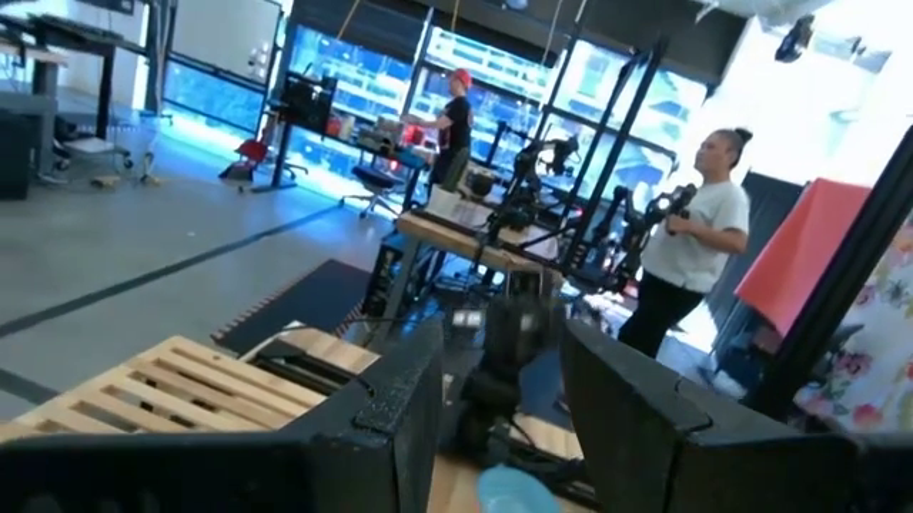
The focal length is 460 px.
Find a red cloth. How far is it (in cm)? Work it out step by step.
Pixel: (778, 284)
Edges: (761, 312), (839, 182)
Span in pixels = √((839 − 761)² + (312 − 182)²) = 152 px
Actual span ≈ 106.9 cm
Distance from the camera = focal length × actual span ÷ span in pixels = 460 × 106.9 ÷ 152 = 323.5 cm
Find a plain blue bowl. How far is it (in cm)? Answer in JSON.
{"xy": [511, 490], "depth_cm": 63.4}
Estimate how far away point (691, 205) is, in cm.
242.1
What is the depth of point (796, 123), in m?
3.944
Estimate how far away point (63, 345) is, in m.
1.781
